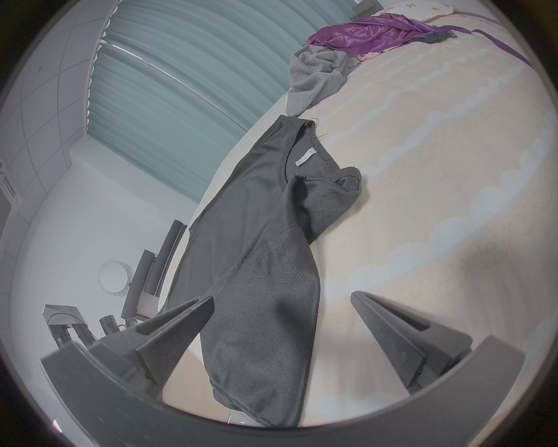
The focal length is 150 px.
Point (379, 303) is at a depth of 6 cm.
The distance between the lens and point (225, 99) is 120 cm.
The depth of point (280, 292) is 11 cm.
The depth of point (336, 350) is 7 cm.
The actual distance between point (213, 155) and point (280, 292) is close to 208 cm.
From the lens, point (213, 155) is about 176 cm away.
